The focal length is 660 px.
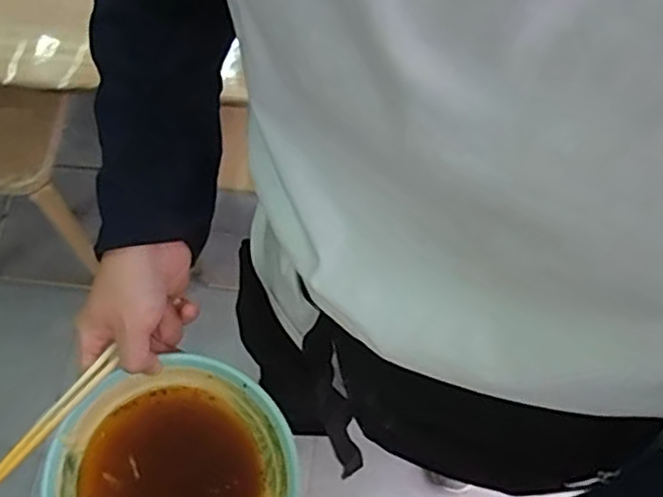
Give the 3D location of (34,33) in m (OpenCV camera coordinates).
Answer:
(-0.449, -0.326, 0.947)

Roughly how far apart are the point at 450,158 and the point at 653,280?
3.51 inches

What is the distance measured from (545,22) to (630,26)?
0.03m

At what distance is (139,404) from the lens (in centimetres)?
50.4

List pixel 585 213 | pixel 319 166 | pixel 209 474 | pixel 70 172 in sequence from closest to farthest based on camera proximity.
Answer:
pixel 585 213, pixel 319 166, pixel 209 474, pixel 70 172

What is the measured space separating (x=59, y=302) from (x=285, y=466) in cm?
121.7

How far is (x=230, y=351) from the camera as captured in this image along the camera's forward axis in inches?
42.97

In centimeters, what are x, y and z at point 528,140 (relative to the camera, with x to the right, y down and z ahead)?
(7.1, -4.0, 25.6)

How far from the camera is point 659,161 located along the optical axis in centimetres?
23.4

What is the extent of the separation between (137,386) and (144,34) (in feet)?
0.86

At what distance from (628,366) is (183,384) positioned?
1.038 feet

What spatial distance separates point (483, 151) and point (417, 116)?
0.03 metres

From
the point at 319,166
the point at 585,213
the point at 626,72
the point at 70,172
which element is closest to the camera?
the point at 626,72

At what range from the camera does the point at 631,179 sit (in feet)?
0.80

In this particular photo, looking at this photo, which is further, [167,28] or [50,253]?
[50,253]

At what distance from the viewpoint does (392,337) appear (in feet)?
1.29

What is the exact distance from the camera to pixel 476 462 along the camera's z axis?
1.792 feet

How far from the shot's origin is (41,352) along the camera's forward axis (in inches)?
58.47

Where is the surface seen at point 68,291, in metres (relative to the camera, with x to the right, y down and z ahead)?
(-0.644, 0.105, 1.540)

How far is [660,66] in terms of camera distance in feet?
0.71

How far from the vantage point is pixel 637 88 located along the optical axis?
0.23m

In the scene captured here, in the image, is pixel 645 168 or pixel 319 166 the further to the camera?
pixel 319 166

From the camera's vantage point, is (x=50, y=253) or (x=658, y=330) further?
(x=50, y=253)
